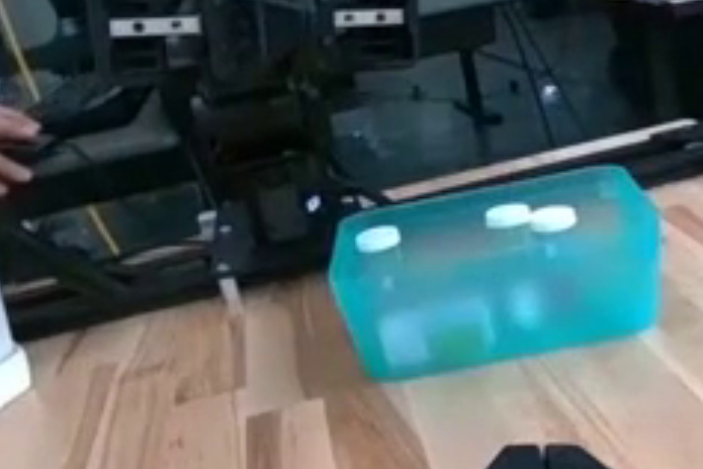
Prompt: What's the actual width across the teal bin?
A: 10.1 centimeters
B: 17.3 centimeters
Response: B: 17.3 centimeters

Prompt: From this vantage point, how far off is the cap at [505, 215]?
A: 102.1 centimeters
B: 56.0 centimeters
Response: B: 56.0 centimeters

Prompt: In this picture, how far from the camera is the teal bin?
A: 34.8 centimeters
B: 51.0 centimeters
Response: B: 51.0 centimeters

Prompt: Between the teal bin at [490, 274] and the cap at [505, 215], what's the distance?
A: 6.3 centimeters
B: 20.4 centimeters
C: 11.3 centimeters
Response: A: 6.3 centimeters

